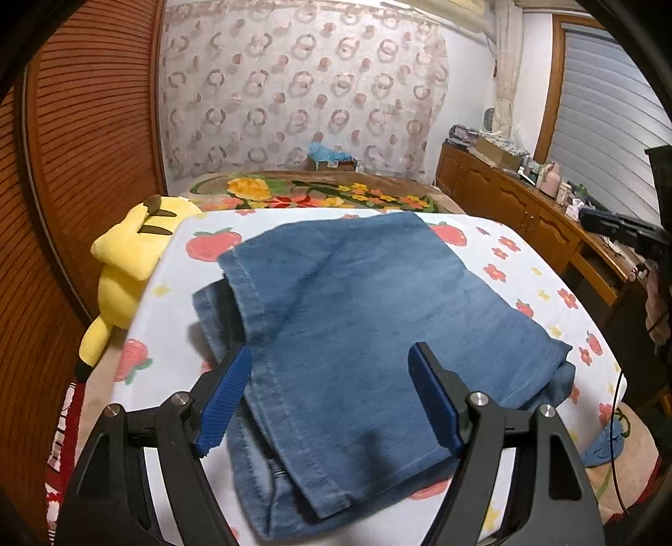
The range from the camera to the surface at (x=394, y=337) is 0.196m.
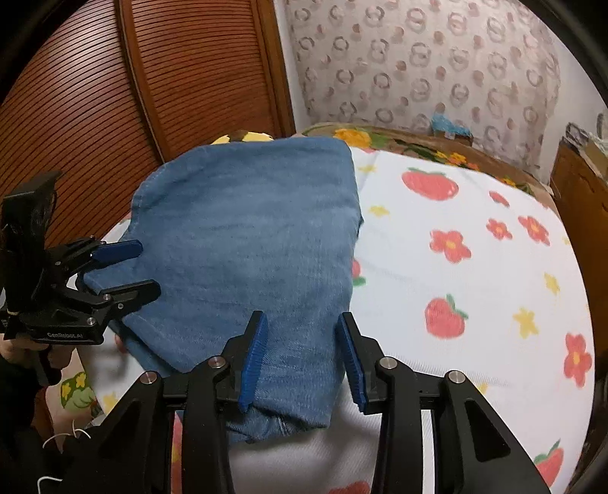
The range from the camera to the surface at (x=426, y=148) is 1.050m.
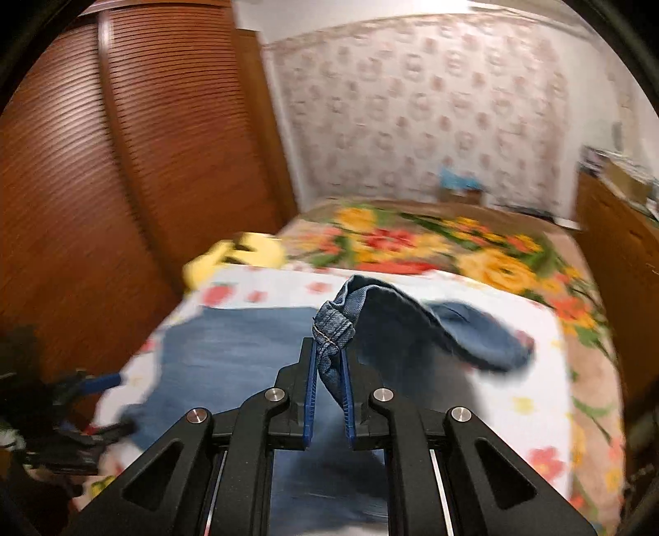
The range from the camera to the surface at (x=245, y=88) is 0.985m.
